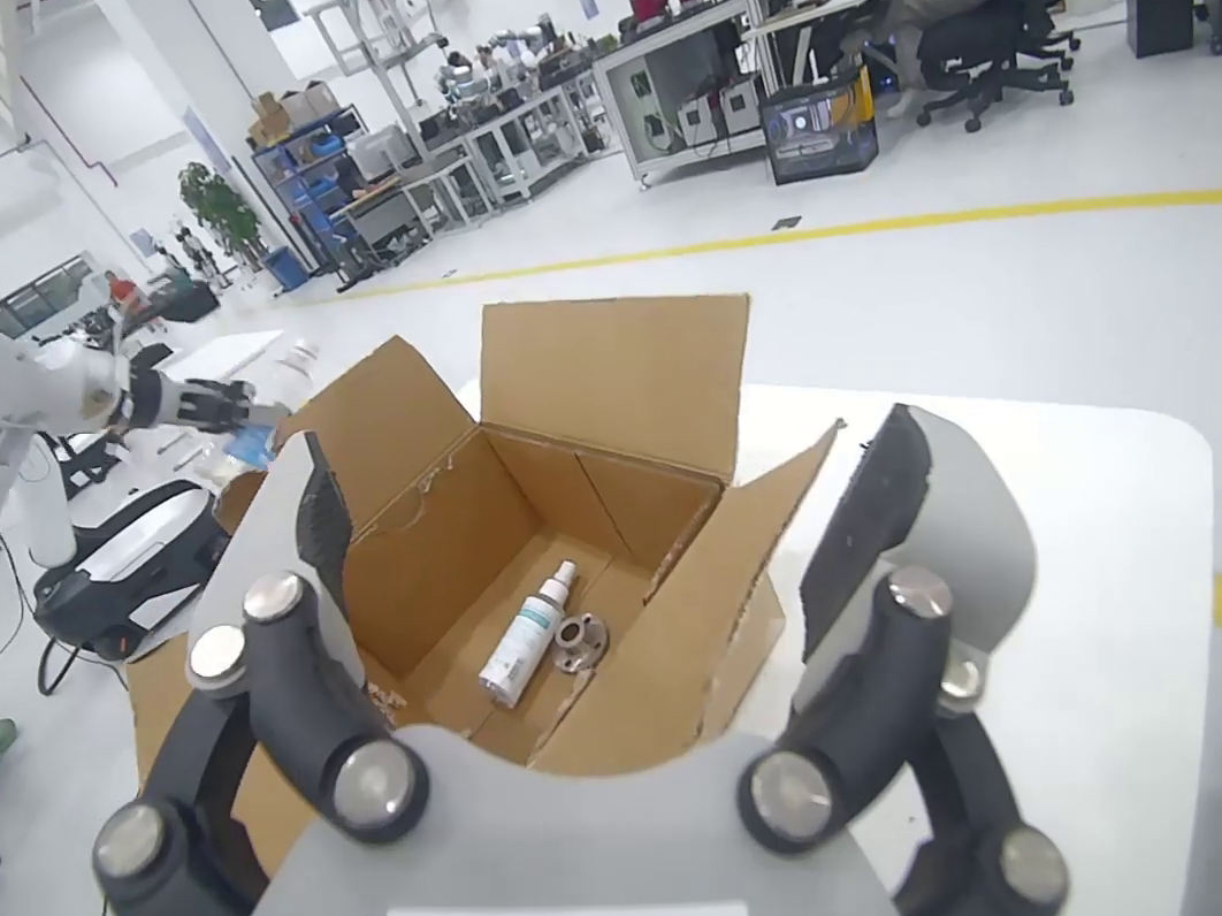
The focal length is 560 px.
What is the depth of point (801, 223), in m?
2.432
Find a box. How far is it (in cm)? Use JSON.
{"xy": [598, 457], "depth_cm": 44.6}
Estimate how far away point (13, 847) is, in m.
1.413
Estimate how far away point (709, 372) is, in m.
0.362
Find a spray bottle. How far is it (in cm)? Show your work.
Location: (527, 638)
Edge pixels: (493, 696), (573, 562)
Apparent size = √((573 - 493)² + (696 - 562)²) = 156 px
Physical size ≈ 13.7 cm
Distance = focal length × physical size / apparent size = 560 × 13.7 / 156 = 49.2 cm
